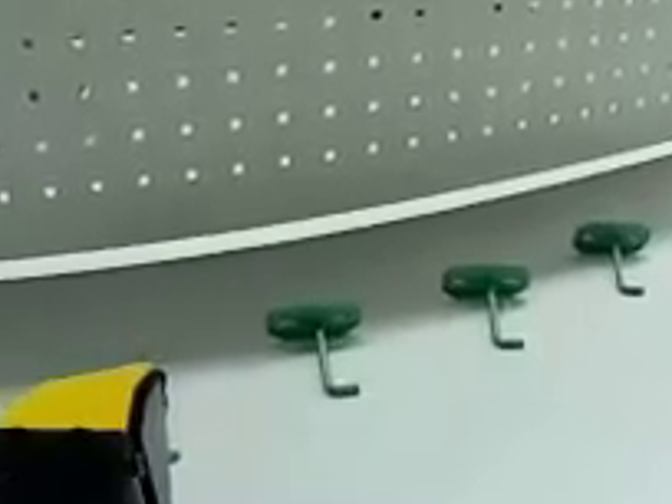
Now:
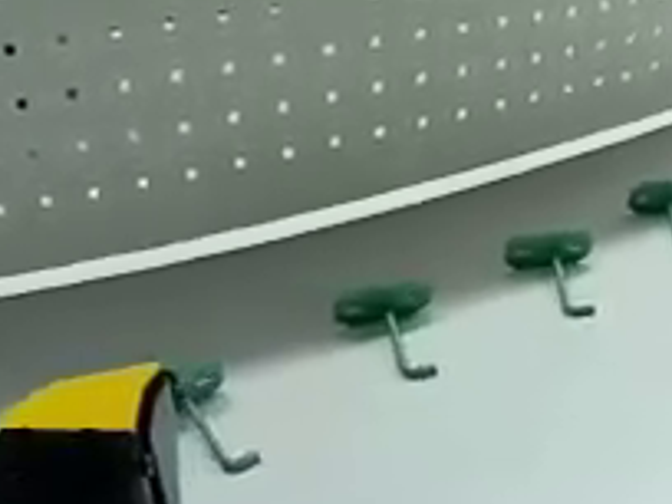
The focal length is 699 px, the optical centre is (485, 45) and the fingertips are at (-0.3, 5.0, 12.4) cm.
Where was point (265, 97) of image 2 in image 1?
[218, 112]
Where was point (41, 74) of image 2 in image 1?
[6, 74]
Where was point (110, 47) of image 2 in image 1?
[73, 55]
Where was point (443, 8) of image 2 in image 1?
[399, 37]
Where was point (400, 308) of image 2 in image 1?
[330, 326]
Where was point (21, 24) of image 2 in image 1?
out of view
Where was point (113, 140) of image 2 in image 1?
[71, 143]
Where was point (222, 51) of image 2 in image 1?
[179, 65]
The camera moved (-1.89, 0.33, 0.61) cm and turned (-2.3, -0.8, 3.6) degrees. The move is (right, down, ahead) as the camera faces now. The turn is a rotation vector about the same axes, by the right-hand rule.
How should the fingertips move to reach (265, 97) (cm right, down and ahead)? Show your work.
Same point in image 1: (218, 112)
Lens distortion: too large to triangulate
Estimated depth ≈ 33.2 cm
Right of the camera ≈ -10.9 cm
Down from the camera ≈ 2.5 cm
From the fingertips = (right, down, depth) - fingertips = (-10.9, 2.5, 33.2) - (-0.3, 5.0, 12.4) = (-10.6, -2.5, 20.8) cm
Between the fingers? no
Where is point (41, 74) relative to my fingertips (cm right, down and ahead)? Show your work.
Same point in image 1: (6, 74)
Lens distortion: too large to triangulate
Estimated depth ≈ 26.7 cm
Right of the camera ≈ -19.9 cm
Down from the camera ≈ 1.3 cm
From the fingertips = (right, down, depth) - fingertips = (-19.9, 1.3, 26.7) - (-0.3, 5.0, 12.4) = (-19.6, -3.7, 14.3) cm
Between the fingers? no
